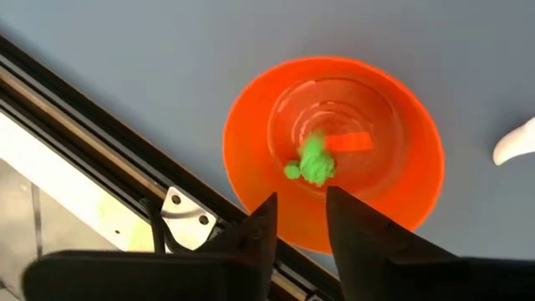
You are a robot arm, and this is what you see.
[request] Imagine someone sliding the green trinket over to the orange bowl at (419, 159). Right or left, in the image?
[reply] right
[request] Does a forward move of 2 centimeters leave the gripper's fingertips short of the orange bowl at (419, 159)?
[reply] yes
